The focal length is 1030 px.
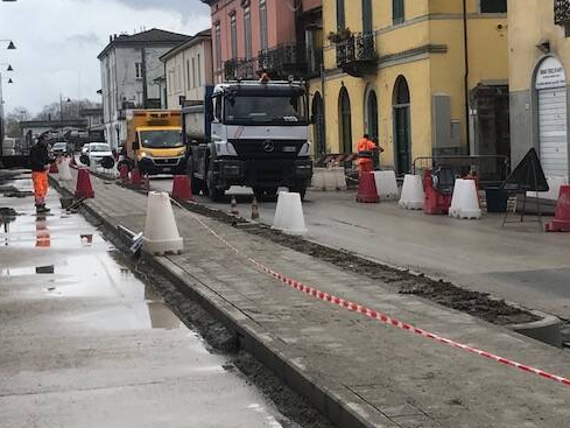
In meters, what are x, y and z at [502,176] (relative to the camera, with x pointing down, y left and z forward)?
(-1.07, -6.27, 29.76)

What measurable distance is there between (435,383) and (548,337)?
2187 millimetres

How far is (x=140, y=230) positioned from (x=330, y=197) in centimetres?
1184

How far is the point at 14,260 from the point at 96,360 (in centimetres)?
707

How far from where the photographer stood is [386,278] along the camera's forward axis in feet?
37.5

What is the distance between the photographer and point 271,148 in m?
26.3

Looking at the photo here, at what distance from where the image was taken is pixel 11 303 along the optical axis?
10.8m

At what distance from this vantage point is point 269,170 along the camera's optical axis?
86.6 ft

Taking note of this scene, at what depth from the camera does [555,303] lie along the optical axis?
10.1 m

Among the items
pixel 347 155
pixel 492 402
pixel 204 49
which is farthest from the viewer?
pixel 204 49

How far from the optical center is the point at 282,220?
17.9 meters

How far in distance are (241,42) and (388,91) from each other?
22617 millimetres

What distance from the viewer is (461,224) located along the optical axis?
19.3 metres

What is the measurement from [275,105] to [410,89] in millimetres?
9560

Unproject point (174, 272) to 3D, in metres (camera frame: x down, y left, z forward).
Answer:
(0.67, 1.27, 11.92)

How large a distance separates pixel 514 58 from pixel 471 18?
6.04 meters

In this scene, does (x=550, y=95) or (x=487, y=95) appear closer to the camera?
(x=550, y=95)

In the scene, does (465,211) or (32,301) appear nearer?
(32,301)

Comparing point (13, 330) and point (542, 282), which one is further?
point (542, 282)

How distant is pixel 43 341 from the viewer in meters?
8.72

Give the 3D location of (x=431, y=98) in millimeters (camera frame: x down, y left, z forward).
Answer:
(-3717, -4731, 33268)

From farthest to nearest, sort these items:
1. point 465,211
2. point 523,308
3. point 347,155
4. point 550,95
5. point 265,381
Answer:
1. point 347,155
2. point 550,95
3. point 465,211
4. point 523,308
5. point 265,381

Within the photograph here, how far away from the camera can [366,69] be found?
38.4 meters
